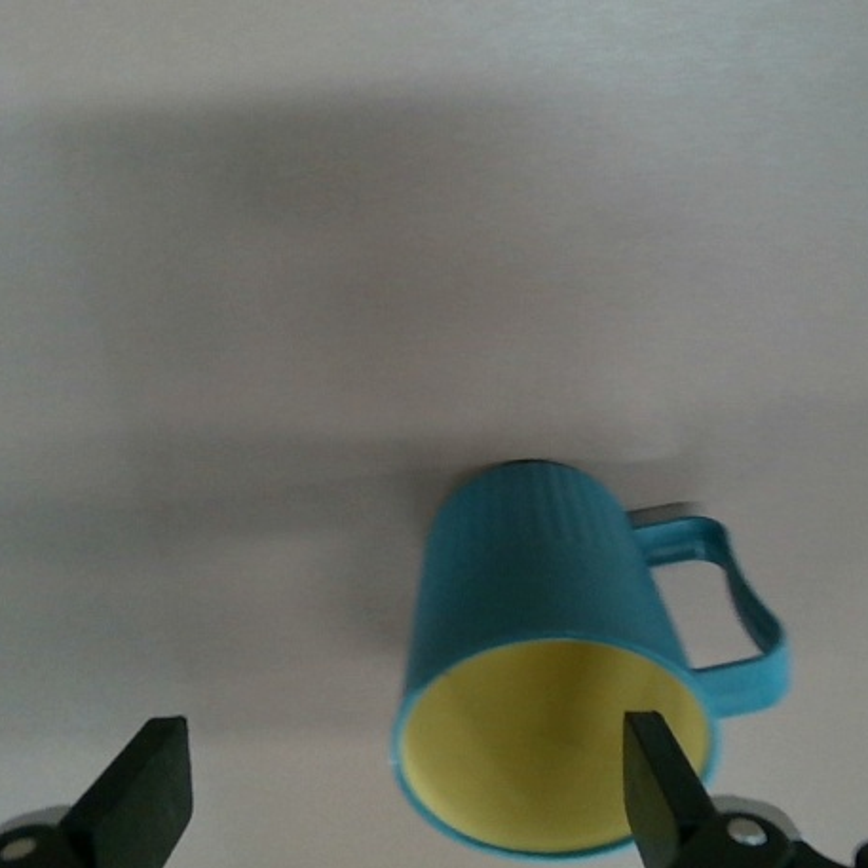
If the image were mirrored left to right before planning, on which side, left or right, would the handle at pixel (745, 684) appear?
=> left
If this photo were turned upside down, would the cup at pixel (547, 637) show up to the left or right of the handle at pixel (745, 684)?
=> right
